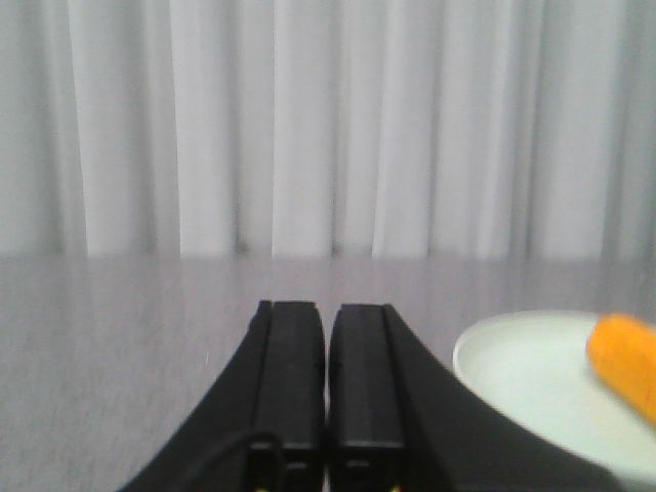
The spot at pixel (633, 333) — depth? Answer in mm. 354 millimeters
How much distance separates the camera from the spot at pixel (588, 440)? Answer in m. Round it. 0.30 meters
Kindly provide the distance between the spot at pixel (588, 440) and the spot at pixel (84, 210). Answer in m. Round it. 0.70 meters
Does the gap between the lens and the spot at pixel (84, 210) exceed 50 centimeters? Yes
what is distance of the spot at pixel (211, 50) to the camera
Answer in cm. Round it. 68 centimeters
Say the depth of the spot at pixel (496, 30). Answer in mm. 661 millimeters
